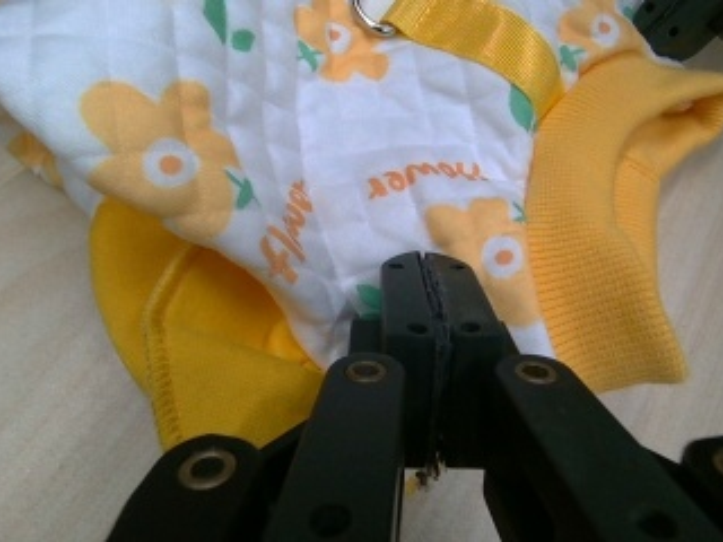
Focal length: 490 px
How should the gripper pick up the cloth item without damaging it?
Pinch a loose fold of the fabric gently and lift slowly so it doesn't snag or stretch.

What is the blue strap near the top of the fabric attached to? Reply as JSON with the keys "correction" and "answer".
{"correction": "The strap is yellow, not blue.", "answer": "It is looped through a silver metal ring."}

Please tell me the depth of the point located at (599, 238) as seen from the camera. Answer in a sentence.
From where the picture was taken, the point located at (599, 238) is about 3.8 in away.

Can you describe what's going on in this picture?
A black gripper with its jaws together is positioned over a quilted fabric item that looks like a small garment. The fabric is printed with flowers and leaves and has ribbed and plain trim, and it lies on a pale wood-look surface. Part of another black device shows in the top right corner.

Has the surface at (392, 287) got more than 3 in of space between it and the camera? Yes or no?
yes

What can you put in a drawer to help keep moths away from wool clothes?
Cedar blocks or lavender sachets

